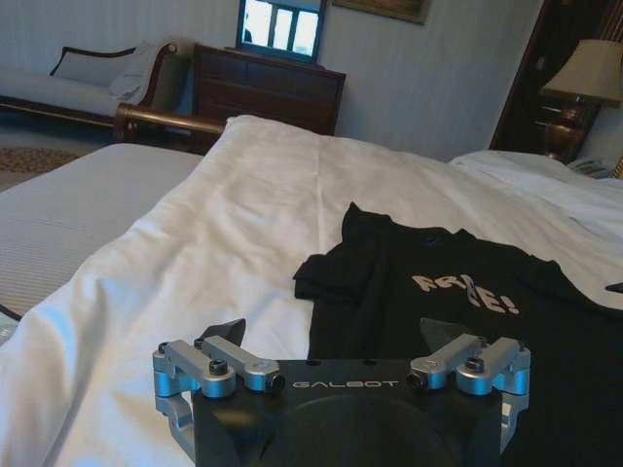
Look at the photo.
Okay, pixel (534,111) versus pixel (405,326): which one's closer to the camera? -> It looks like pixel (405,326) is nearer.
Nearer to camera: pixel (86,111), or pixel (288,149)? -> Looks like pixel (288,149).
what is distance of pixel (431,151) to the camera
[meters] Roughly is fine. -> 3.7 meters from the camera.
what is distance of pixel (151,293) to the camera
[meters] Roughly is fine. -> Its depth is about 0.4 meters.
